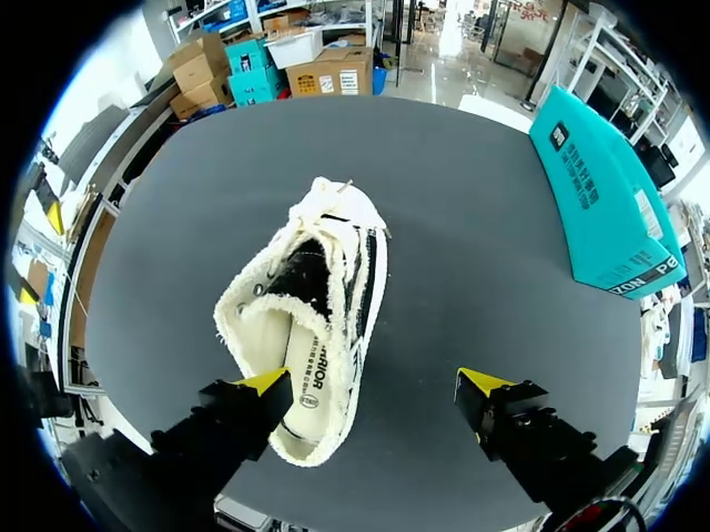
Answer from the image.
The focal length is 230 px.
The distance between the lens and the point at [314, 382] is 0.179 m.
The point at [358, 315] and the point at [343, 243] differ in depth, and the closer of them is the point at [343, 243].
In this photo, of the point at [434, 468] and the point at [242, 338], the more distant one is the point at [434, 468].
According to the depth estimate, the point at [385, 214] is 0.258 m from the camera.
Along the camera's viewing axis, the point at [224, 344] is 0.211 m out.
